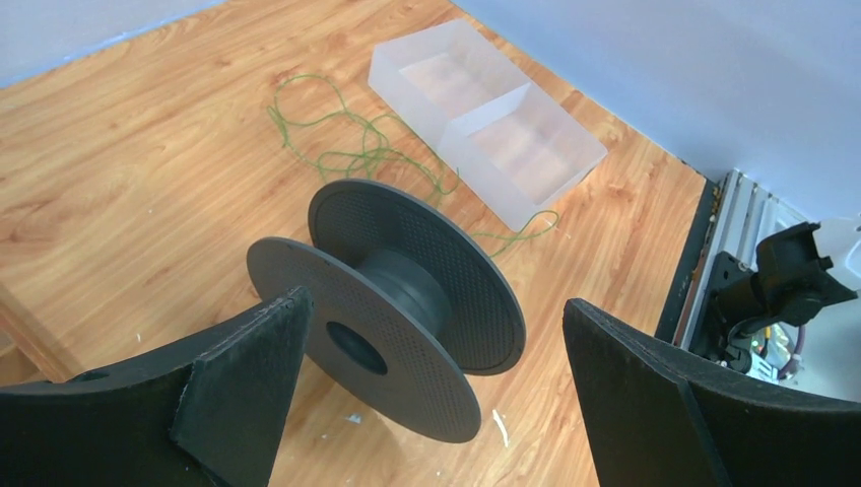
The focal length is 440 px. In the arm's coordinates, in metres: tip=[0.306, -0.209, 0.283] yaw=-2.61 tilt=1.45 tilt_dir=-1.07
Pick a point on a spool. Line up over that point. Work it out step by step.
Spool: pixel (416, 325)
Going straight down, the gripper lands at: (359, 438)
Gap right in the picture: about 0.008 m
Gap up in the picture: about 0.024 m
Picture right, in the arm's axes = (cos(yaw), sin(yaw)) = (cos(-2.61), sin(-2.61)) = (-0.862, -0.507)
Picture up, in the arm's axes = (-sin(yaw), cos(yaw)) = (0.507, -0.862)
Move = gap right * picture right + gap up * picture up = 0.008 * (-0.862, -0.507) + 0.024 * (0.507, -0.862) = (0.005, -0.025) m
New position = tip + move = (0.306, -0.209) + (0.005, -0.025) = (0.311, -0.234) m
Length of the move = sqrt(0.005^2 + (-0.025)^2) = 0.025 m
Lined up before moving (within 0.02 m)? 0.025 >= 0.02, so no
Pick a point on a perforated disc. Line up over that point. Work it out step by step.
Perforated disc: pixel (366, 217)
Going straight down, the gripper lands at: (359, 438)
Gap right in the picture: about -0.023 m
Gap up in the picture: about 0.116 m
Picture right, in the arm's axes = (cos(yaw), sin(yaw)) = (cos(-2.61), sin(-2.61)) = (-0.862, -0.507)
Picture up, in the arm's axes = (-sin(yaw), cos(yaw)) = (0.507, -0.862)
Move = gap right * picture right + gap up * picture up = -0.023 * (-0.862, -0.507) + 0.116 * (0.507, -0.862) = (0.079, -0.088) m
New position = tip + move = (0.306, -0.209) + (0.079, -0.088) = (0.385, -0.297) m
Length of the move = sqrt(0.079^2 + (-0.088)^2) = 0.118 m
Lined up before moving (within 0.02 m)? 0.118 >= 0.02, so no
